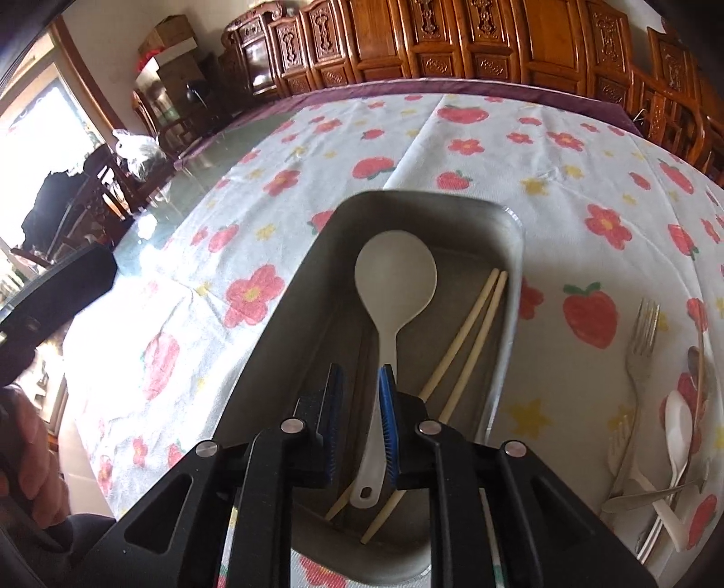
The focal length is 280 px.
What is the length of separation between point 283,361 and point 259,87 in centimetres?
168.2

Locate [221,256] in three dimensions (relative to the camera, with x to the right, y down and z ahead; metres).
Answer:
(-0.159, -0.056, 0.288)

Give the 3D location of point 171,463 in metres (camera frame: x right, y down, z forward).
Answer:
(-0.164, 0.137, 0.171)

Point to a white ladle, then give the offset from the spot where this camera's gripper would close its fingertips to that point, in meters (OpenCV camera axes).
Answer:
(395, 276), offset (0.021, -0.055, 0.043)

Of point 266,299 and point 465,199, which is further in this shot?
point 266,299

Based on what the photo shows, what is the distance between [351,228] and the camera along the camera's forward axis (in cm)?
19.1

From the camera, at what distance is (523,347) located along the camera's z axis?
0.15 meters

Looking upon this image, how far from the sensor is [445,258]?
19.8 cm

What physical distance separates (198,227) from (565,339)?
1.473 feet

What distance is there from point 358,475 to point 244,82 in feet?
6.08

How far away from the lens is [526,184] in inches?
8.64

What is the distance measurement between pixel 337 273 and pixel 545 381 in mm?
155

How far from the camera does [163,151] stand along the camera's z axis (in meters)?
1.08

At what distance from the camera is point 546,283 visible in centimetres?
16.7

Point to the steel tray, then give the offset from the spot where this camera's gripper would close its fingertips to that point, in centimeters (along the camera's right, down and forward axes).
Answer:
(294,316), offset (-4.0, -3.0, 3.4)

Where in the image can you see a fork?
[642, 343]

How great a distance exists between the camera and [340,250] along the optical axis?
0.19 metres

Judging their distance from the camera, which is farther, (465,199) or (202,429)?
(202,429)

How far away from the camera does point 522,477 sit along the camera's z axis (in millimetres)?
53
